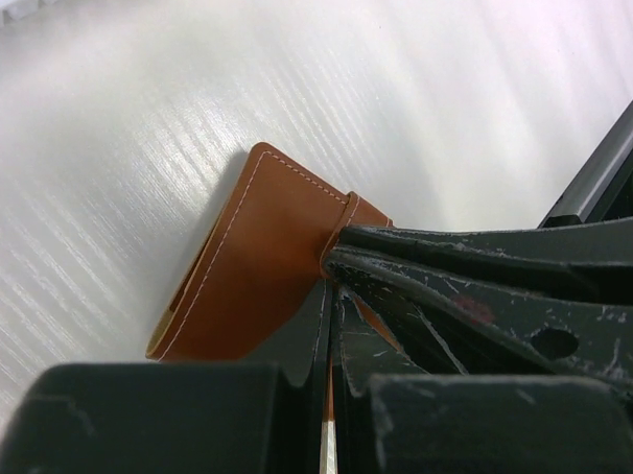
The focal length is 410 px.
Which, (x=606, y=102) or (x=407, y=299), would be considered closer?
(x=407, y=299)

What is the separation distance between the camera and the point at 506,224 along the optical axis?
0.233 metres

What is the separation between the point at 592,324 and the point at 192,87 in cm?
13.4

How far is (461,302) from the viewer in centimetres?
10.9

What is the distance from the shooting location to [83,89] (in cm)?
12.2

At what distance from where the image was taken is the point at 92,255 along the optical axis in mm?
124

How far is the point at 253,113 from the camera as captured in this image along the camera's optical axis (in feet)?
0.494

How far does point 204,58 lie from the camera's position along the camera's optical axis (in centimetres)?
14.1

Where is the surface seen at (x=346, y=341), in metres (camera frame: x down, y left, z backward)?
(0.023, -0.007, -0.090)

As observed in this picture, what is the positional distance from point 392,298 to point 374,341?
4.6 centimetres

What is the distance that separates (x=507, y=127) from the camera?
0.232 m

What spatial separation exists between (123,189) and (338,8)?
0.374 feet

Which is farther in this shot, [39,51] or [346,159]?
[346,159]

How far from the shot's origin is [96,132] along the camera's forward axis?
124 mm

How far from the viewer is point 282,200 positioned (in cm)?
15.3

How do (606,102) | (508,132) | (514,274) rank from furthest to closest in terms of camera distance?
(606,102), (508,132), (514,274)

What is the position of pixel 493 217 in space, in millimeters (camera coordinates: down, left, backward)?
(-11, -100, -227)

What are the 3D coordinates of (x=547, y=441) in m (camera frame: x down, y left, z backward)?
(0.015, -0.017, -0.029)

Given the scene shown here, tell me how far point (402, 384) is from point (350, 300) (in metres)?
0.091

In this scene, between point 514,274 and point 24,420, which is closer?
point 24,420

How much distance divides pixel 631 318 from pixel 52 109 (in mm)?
155

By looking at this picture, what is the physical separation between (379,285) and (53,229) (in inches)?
3.93

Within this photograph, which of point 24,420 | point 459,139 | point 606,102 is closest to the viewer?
point 24,420
